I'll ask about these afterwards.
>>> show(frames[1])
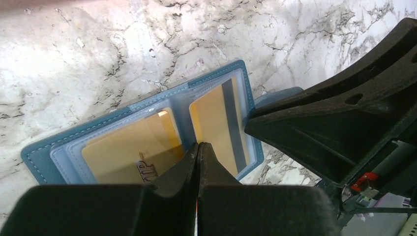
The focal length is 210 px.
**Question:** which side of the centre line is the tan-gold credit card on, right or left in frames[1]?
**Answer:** left

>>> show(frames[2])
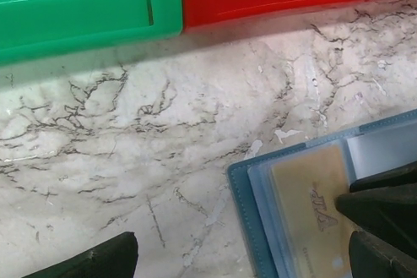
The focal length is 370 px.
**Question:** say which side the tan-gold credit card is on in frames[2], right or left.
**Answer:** right

